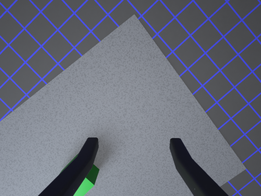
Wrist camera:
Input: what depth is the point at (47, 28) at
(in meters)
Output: 0.236 m
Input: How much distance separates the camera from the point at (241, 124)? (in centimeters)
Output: 25.1 cm
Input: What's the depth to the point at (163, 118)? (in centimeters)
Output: 24.9 cm
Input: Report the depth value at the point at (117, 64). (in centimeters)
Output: 24.0 cm
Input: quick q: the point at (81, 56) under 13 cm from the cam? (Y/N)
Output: N
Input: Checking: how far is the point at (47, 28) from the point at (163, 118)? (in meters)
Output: 0.190 m
